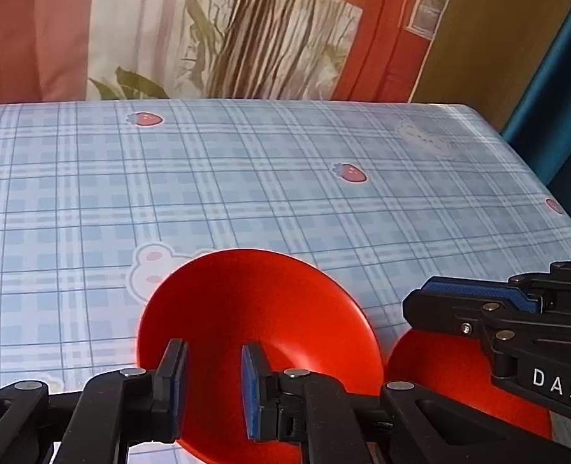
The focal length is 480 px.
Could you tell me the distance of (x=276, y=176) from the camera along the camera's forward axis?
15.54 inches

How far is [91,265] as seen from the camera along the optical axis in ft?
0.93

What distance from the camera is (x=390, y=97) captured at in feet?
1.93

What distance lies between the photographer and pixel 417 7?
511 mm

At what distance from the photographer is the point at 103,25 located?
44.0cm

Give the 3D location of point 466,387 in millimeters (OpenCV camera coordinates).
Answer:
(117, 96, 276)

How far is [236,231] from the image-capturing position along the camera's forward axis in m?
0.34

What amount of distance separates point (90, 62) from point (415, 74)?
393mm

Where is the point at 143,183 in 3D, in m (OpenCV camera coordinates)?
(-0.106, -0.037, 0.345)

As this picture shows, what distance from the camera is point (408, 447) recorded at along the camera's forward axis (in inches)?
3.05

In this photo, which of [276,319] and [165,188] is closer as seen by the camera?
[276,319]

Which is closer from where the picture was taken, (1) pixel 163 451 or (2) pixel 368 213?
(1) pixel 163 451

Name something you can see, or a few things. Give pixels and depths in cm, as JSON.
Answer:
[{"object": "red plate", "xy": [457, 382], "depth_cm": 27.6}, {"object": "red bowl", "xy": [260, 318], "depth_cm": 26.8}]

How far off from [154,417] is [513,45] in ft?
2.40

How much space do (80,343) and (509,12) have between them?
664 millimetres

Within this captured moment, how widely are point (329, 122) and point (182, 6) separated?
0.20 metres

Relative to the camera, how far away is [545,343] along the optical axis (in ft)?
0.49

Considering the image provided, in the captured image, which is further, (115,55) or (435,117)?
(435,117)
